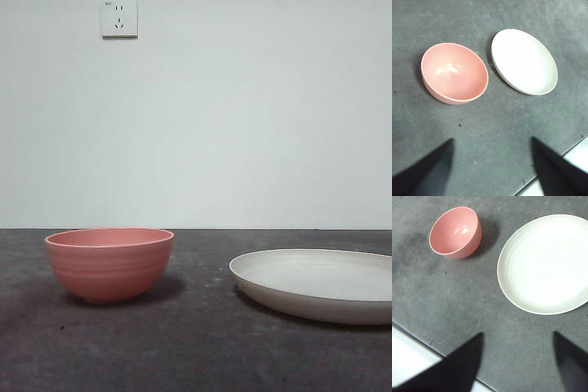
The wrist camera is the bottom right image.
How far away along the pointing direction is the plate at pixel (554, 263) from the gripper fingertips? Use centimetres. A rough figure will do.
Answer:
24 cm.
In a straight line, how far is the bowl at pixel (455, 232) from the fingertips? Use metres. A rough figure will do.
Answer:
0.40 m.
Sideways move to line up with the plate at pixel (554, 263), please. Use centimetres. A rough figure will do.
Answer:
Right by 7 cm.
